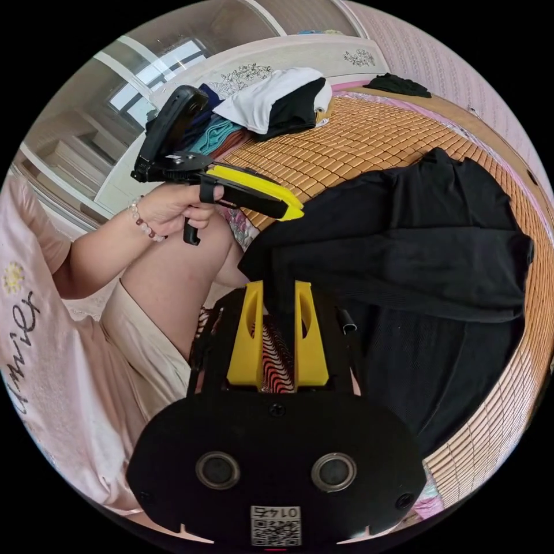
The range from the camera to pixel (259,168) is 366 millimeters.
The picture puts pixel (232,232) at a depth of 367 millimeters.
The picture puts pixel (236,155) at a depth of 474 millimeters.
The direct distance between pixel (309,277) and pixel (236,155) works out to 570 millimeters.
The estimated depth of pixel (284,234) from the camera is 251 millimeters.
